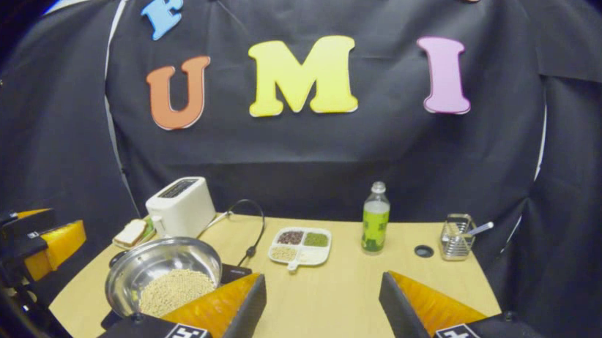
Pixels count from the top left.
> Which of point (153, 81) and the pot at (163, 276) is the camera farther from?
Point (153, 81) is further.
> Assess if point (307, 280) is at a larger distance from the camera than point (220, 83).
no
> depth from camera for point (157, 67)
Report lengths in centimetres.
Close to 71.7 centimeters.
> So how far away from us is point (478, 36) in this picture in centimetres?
The camera is 51.8 centimeters from point (478, 36).
